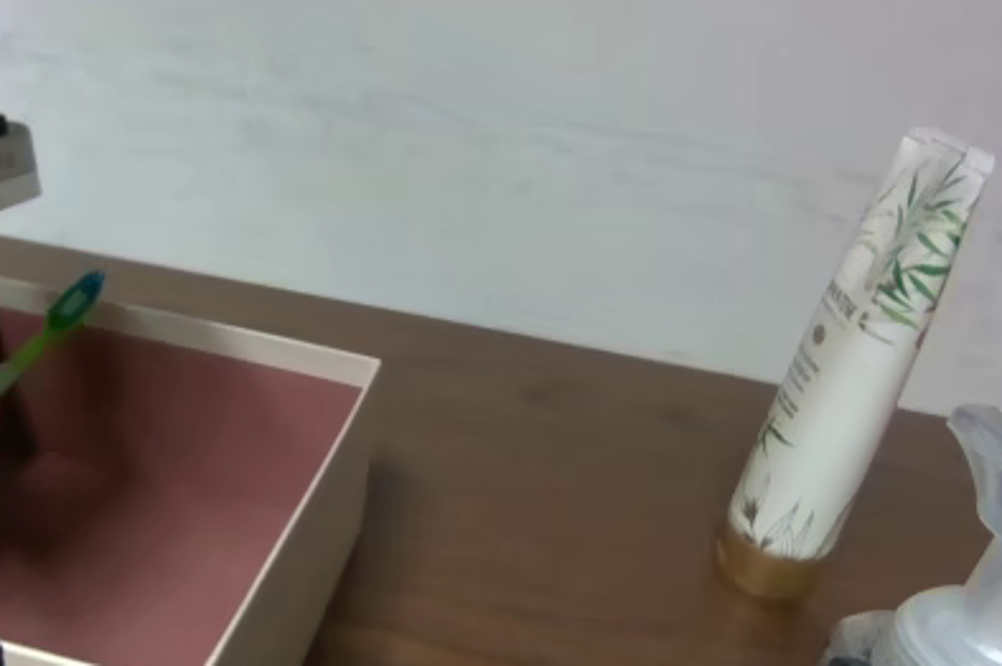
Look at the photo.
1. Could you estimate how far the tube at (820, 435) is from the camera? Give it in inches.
~13.2 inches
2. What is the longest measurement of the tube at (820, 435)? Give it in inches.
~8.0 inches
